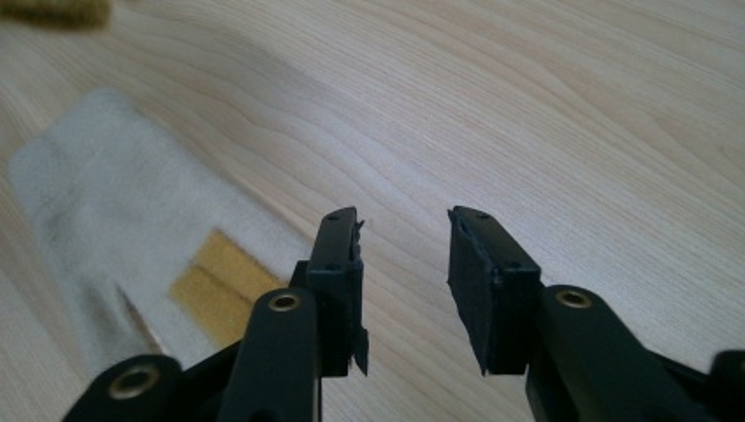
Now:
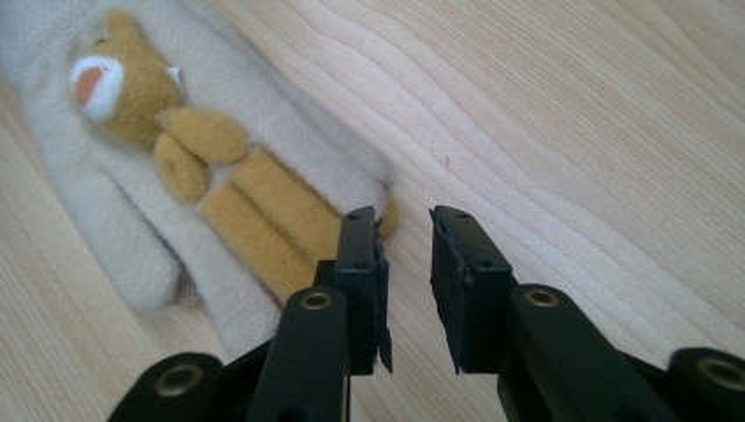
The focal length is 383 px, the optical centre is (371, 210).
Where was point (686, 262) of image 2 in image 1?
[597, 288]
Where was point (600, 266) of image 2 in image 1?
hidden
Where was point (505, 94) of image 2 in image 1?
[420, 157]
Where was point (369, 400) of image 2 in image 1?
out of view
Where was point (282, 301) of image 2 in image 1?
hidden
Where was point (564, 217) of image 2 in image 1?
hidden
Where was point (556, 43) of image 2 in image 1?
[460, 108]
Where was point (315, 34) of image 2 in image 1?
[256, 127]
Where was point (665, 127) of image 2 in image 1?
[563, 168]
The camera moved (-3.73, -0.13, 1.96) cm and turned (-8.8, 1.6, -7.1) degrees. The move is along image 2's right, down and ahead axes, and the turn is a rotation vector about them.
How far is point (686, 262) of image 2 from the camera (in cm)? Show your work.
Same point in image 1: (597, 288)
Lens distortion: small
With the camera's turn undone = (597, 288) rotated by (8.8, -1.6, 7.1) degrees = (570, 253)
Disparity in x = 570 - 686 = -116 px
Pixels from centre = 570 - 371 = 199 px
Depth = (focal length * move right - pixels from centre * move ahead) / disparity = (383 * (-3.73) - 199 * 1.96) / (-116) = (-1428.59 - 390.04) / (-116) = -1818.63 / (-116) = 15.7 cm
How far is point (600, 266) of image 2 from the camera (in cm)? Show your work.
Same point in image 1: hidden, so can't triangulate
Estimated depth ~ 15.6 cm
